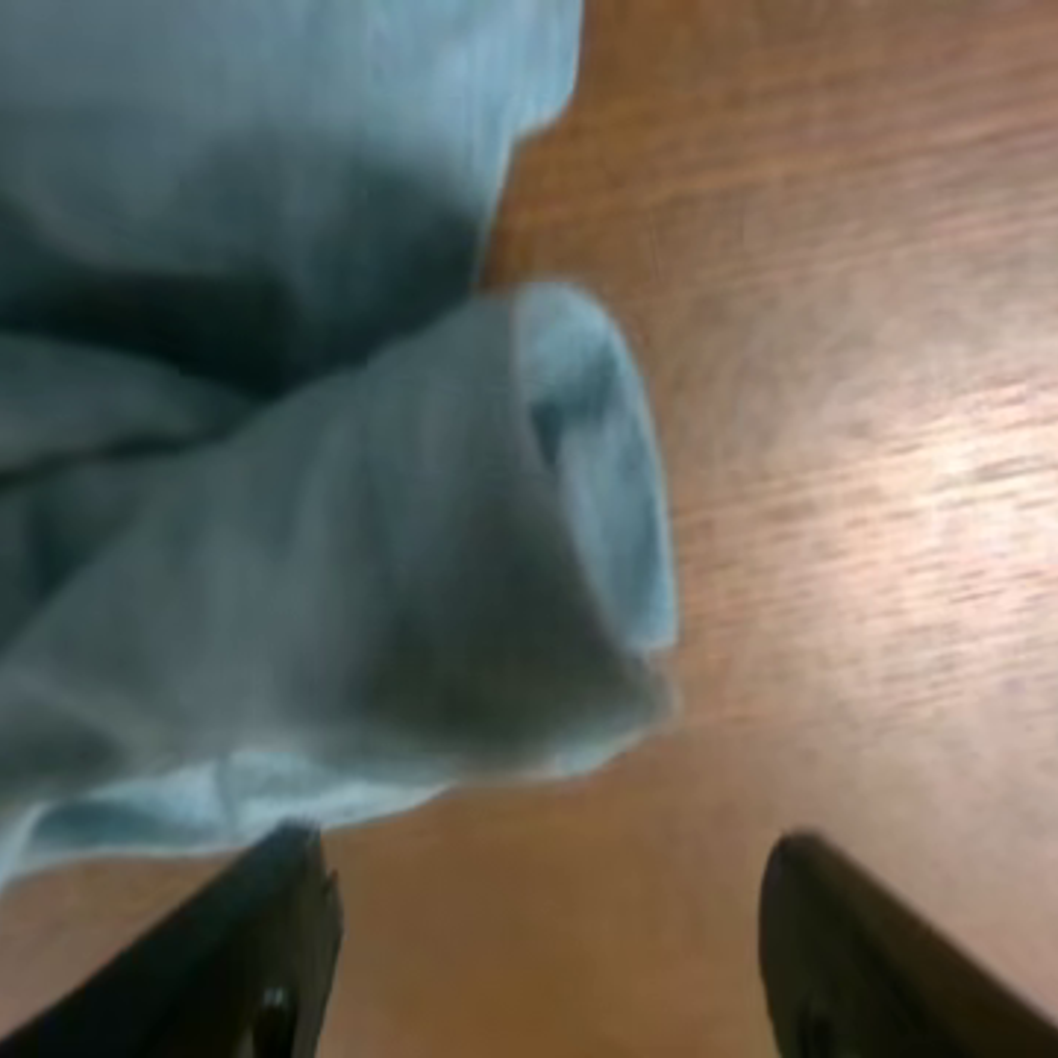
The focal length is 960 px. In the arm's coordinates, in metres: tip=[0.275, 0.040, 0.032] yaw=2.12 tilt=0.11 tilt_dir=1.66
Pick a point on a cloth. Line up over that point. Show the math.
Cloth: pixel (139, 512)
Spot straight below the gripper: (517, 639)
Offset right in the picture ≈ -0.043 m
Offset up in the picture ≈ 0.026 m
Picture right, in the arm's axes = (cos(yaw), sin(yaw)) = (cos(2.12), sin(2.12)) = (-0.522, 0.853)
Picture up, in the arm's axes = (-sin(yaw), cos(yaw)) = (-0.853, -0.522)
Move = offset right × picture right + offset up × picture up = -0.043 × (-0.522, 0.853) + 0.026 × (-0.853, -0.522) = (0.000, -0.050) m
New position = tip + move = (0.275, 0.040) + (0.000, -0.050) = (0.275, -0.010) m
Length of the move = √(0.000² + (-0.050)²) = 0.050 m
Lined up to begin with (within 0.02 m)? 0.050 ≥ 0.02, so no
